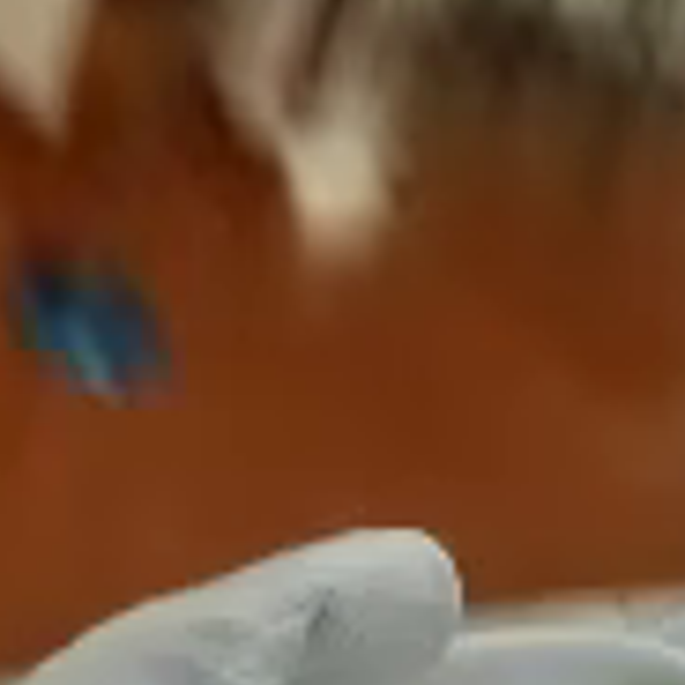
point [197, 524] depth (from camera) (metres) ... 1.0
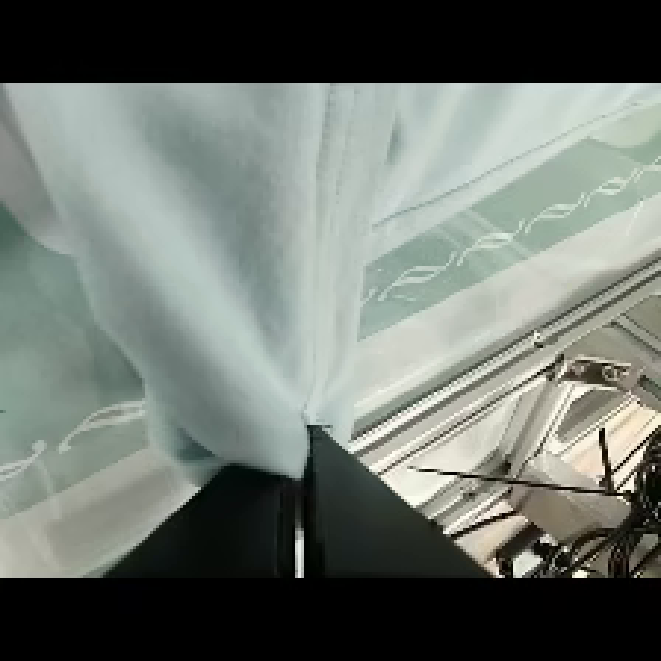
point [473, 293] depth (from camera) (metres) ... 0.3
